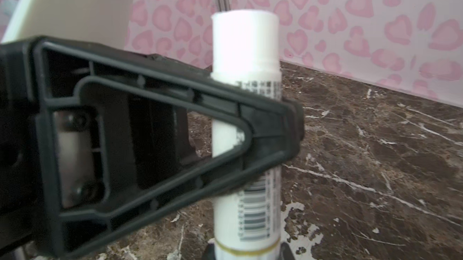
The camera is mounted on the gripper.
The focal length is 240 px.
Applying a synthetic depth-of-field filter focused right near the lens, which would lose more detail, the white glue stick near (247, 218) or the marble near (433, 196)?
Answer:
The marble
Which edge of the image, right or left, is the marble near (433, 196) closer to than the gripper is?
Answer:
Right
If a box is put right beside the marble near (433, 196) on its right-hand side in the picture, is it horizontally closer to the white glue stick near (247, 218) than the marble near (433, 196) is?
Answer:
No
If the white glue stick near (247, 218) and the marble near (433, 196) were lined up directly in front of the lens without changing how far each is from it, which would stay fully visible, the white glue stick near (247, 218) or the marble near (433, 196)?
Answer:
The white glue stick
